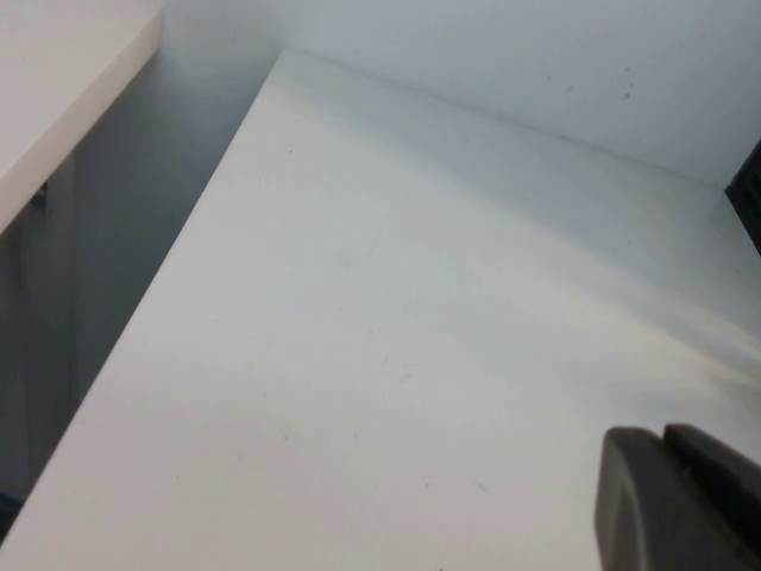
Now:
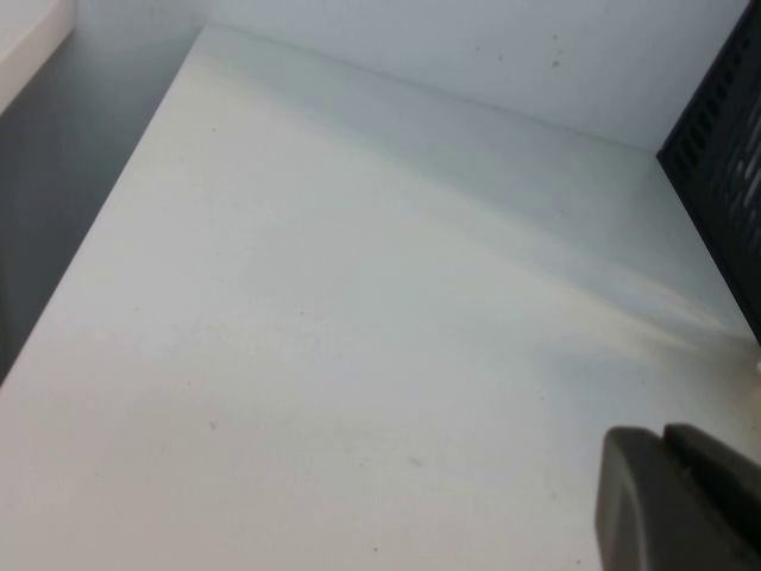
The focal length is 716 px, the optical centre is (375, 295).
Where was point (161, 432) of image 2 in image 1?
[236, 441]
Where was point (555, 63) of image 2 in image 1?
[626, 96]
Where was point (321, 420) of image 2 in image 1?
[388, 439]
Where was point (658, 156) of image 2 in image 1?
[727, 191]
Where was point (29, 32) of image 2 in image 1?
[120, 53]
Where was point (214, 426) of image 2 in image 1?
[286, 438]
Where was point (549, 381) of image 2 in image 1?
[614, 413]
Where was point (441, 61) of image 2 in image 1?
[511, 90]
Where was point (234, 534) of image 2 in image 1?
[304, 545]
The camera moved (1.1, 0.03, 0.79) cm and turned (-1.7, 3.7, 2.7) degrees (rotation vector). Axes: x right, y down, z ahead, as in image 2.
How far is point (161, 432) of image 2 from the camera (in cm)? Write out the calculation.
Same point in image 1: (236, 441)
Lens distortion: small
Without the rotation = (236, 441) rotated by (1.7, -3.7, -2.7) degrees = (195, 428)
Disparity in x = 195 - 161 = 34 px
Pixels from centre = 195 - 375 = -180 px
Depth = (focal length * move right - pixels from centre * move ahead) / disparity = (716 * 1.1 - (-180) * 0.79) / 34 = (787.6 - (-142.2)) / 34 = 929.8 / 34 = 27.3 cm
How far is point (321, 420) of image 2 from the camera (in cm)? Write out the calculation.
Same point in image 1: (388, 439)
Lens distortion: small
Without the rotation = (388, 439) rotated by (1.7, -3.7, -2.7) degrees = (348, 417)
Disparity in x = 348 - 321 = 27 px
Pixels from centre = 348 - 375 = -27 px
Depth = (focal length * move right - pixels from centre * move ahead) / disparity = (716 * 1.1 - (-27) * 0.79) / 27 = (787.6 - (-21.33)) / 27 = 808.93 / 27 = 30.0 cm
